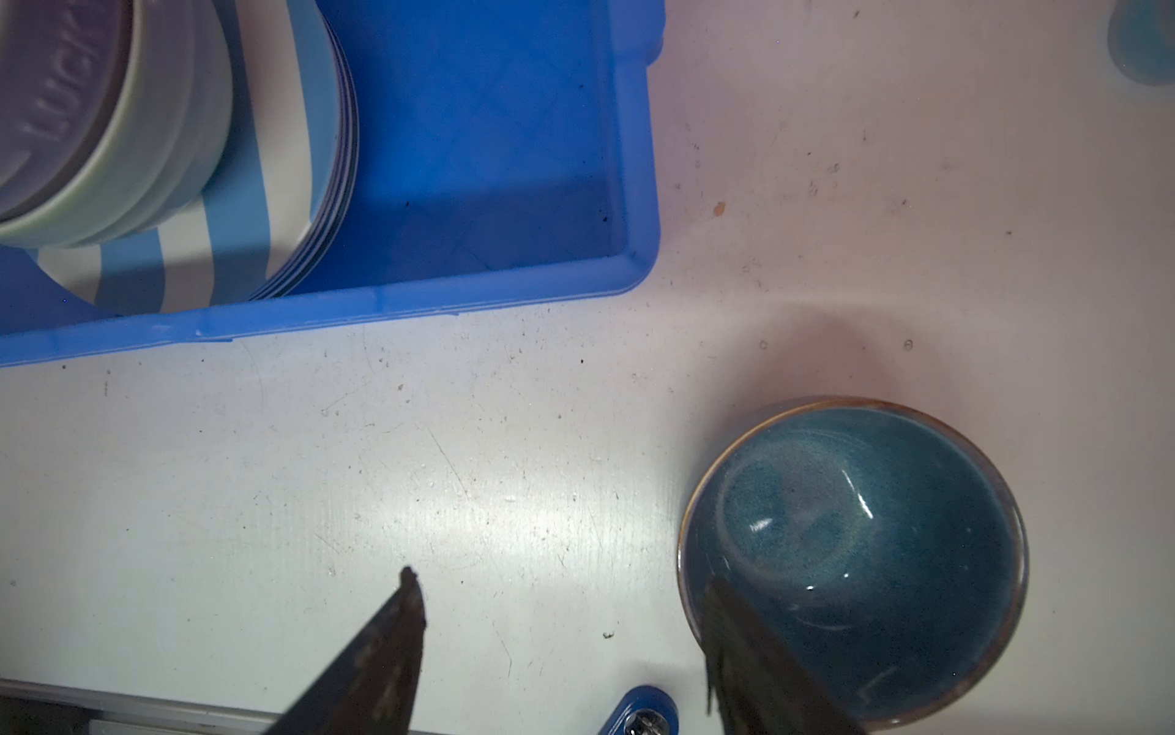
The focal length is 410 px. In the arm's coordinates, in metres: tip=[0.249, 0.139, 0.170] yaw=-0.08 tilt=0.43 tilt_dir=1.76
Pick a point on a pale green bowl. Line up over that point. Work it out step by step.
Pale green bowl: pixel (160, 146)
Going straight down, the gripper lands at: (591, 439)
Offset right in the image ≈ -0.166 m
Offset up in the image ≈ 0.129 m
Image right, in the arm's axes = (cos(yaw), sin(yaw)) = (cos(-0.08), sin(-0.08)) = (0.997, -0.080)
Image up, in the arm's axes = (-sin(yaw), cos(yaw)) = (0.080, 0.997)
Move = offset right × image right + offset up × image up = -0.166 × (0.997, -0.080) + 0.129 × (0.080, 0.997) = (-0.155, 0.142) m
Goal = tip + move = (0.249, 0.139) + (-0.155, 0.142) = (0.094, 0.281) m
Length of the move = √((-0.155)² + 0.142²) = 0.210 m
Already lined up (within 0.02 m)? 0.210 ≥ 0.02, so no
